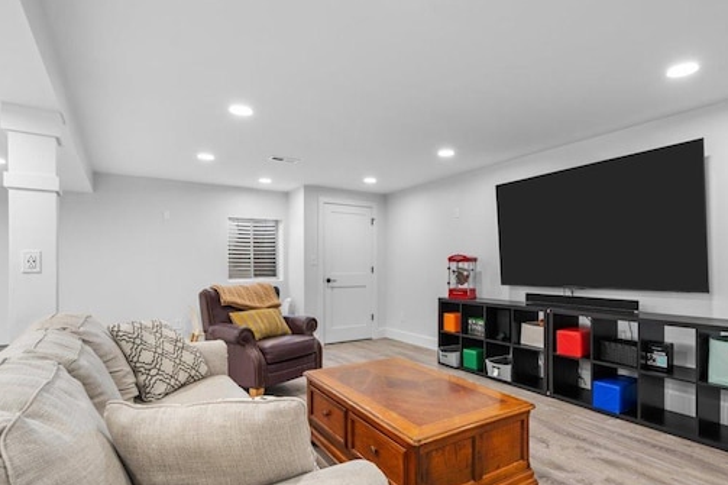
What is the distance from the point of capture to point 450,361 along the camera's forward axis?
4.43 m

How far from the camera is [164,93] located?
296cm

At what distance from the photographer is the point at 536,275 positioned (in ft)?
13.0

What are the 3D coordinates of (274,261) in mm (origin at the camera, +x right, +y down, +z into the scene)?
(-1338, 305, 6423)

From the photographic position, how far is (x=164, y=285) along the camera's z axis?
5577 mm

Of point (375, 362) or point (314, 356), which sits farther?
point (314, 356)

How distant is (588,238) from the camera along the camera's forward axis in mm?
3491

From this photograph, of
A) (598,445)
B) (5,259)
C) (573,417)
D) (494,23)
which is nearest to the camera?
(494,23)

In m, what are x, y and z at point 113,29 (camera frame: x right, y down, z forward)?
(-1.22, -1.04, 2.23)

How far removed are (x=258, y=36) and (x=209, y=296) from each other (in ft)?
8.38

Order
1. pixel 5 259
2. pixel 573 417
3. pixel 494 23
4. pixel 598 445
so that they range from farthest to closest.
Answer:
pixel 5 259 > pixel 573 417 > pixel 598 445 > pixel 494 23

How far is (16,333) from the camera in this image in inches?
102

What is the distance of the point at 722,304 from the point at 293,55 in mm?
3319

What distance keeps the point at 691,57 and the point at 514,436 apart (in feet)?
7.58

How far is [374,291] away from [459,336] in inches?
84.1

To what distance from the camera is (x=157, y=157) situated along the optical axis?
4.57 m

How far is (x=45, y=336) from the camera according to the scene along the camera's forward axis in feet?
5.53

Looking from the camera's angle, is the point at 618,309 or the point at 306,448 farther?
the point at 618,309

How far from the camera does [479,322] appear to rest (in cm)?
425

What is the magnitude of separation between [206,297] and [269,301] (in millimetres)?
606

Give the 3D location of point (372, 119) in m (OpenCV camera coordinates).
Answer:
(0.08, -0.97, 3.36)

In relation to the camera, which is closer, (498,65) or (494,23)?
(494,23)

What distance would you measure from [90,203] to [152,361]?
12.5ft
